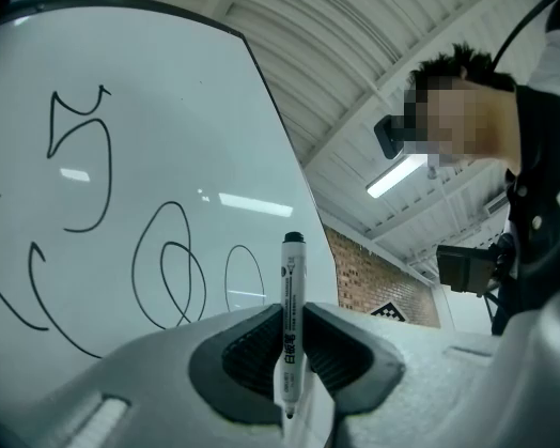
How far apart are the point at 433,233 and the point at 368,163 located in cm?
235.3

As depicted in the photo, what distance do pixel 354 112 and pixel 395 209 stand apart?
5.718 ft

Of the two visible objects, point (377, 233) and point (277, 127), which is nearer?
point (277, 127)

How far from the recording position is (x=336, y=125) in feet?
4.626

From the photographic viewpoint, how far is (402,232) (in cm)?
254.1

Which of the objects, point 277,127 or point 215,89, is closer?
point 215,89

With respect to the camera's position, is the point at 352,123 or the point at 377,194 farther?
the point at 377,194

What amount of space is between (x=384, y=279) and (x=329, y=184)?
175.1 cm

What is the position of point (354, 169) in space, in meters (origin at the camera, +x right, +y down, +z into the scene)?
(0.898, -0.676, 1.796)

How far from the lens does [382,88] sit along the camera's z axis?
3.075 feet

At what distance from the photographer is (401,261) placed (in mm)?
3057

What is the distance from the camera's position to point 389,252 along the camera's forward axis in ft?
9.424

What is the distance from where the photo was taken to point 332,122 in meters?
1.441

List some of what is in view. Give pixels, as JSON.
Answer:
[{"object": "white marker", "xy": [289, 320]}]

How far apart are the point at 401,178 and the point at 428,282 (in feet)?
14.830

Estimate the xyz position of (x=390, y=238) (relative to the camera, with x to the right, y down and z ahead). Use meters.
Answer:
(2.146, 0.285, 2.714)

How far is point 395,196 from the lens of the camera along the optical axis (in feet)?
6.619

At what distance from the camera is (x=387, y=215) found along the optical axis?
2344 mm
